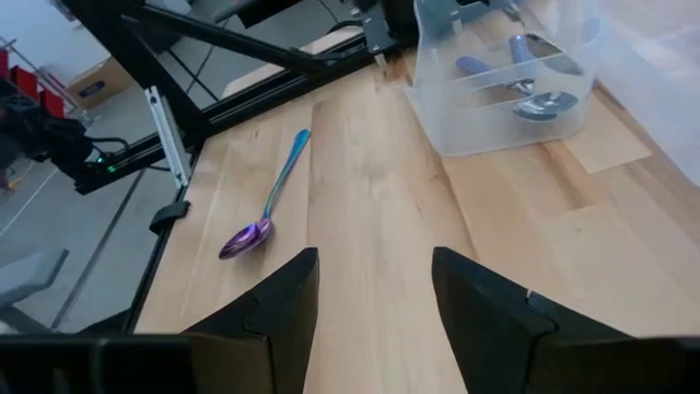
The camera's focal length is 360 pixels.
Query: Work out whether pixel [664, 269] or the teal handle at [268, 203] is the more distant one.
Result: The teal handle at [268, 203].
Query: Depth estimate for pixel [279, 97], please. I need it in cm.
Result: About 53.9 centimetres.
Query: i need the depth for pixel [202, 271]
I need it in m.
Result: About 0.368 metres.
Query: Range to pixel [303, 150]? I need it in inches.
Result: About 17.2 inches.
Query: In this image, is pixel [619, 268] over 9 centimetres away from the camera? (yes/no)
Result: Yes.
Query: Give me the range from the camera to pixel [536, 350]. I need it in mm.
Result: About 59 millimetres.
